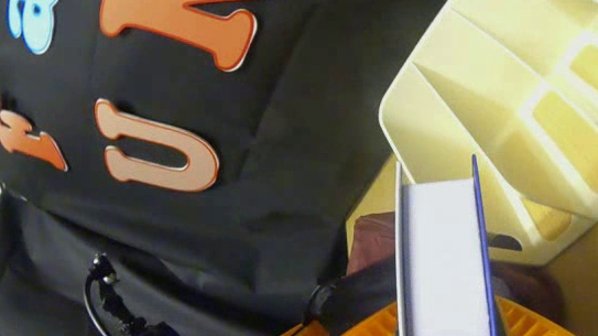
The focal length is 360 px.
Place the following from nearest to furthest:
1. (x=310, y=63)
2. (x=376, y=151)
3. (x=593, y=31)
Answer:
(x=593, y=31) → (x=310, y=63) → (x=376, y=151)

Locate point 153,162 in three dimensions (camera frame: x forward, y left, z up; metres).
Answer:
(0.806, 0.362, 0.010)

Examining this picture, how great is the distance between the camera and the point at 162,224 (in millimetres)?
1002

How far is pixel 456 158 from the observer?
1.326 ft

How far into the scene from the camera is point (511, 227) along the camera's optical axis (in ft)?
1.10

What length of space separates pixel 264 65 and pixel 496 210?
463 millimetres

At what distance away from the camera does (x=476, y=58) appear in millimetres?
369

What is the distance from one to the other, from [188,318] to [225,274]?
0.19 metres

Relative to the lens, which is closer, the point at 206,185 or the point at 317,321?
the point at 317,321

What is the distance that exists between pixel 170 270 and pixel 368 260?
691 mm

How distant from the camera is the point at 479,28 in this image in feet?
1.08

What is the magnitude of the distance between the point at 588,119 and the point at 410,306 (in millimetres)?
329

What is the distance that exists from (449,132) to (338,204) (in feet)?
1.79

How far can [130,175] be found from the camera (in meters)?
0.85

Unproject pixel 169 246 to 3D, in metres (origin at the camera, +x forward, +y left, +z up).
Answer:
(0.993, 0.411, -0.256)

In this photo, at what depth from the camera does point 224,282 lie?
977mm

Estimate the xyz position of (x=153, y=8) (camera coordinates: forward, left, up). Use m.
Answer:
(0.516, 0.282, 0.290)

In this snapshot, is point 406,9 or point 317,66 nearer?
point 406,9

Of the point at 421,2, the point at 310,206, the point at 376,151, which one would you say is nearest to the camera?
the point at 421,2

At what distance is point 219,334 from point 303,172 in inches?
22.73

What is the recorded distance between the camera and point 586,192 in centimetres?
26.9

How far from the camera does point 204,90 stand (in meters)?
0.64

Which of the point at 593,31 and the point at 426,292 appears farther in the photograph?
the point at 593,31
